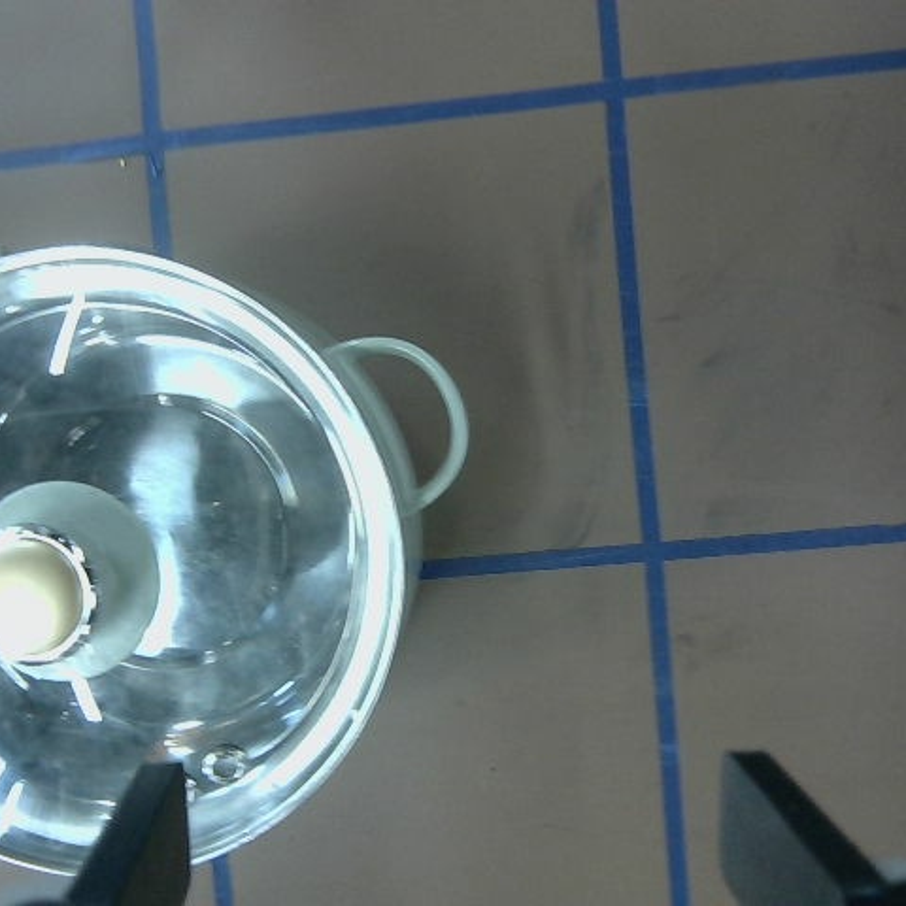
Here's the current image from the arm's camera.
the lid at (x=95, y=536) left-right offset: left by 10.8 centimeters
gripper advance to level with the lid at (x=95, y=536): 13.5 centimeters
